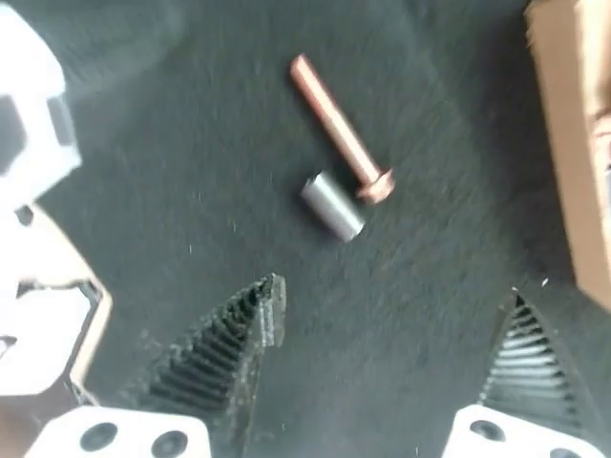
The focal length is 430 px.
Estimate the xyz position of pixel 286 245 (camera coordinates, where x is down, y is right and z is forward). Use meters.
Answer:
(0.012, -0.008, 0.237)

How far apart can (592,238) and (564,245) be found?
0.84 inches

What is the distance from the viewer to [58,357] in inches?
10.07

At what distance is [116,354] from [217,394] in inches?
7.66

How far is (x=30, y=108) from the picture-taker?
22.3 cm

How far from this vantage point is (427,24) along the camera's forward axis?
208 mm

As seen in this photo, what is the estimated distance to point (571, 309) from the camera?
9.49 inches

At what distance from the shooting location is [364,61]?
213mm

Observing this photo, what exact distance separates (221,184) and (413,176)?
0.331 ft

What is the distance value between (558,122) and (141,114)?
0.205 metres

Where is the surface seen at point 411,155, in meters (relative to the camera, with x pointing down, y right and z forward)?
(-0.035, 0.057, 0.223)

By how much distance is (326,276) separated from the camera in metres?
0.241

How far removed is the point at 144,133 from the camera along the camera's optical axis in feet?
0.735

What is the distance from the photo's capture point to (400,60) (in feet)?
0.696

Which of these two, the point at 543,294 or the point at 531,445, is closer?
the point at 531,445

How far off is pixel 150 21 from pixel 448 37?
144 millimetres

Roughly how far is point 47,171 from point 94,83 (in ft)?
0.176

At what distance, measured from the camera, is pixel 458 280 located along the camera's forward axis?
0.239 m

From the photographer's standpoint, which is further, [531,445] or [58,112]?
[58,112]

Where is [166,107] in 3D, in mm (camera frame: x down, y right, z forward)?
(-59, -68, 221)
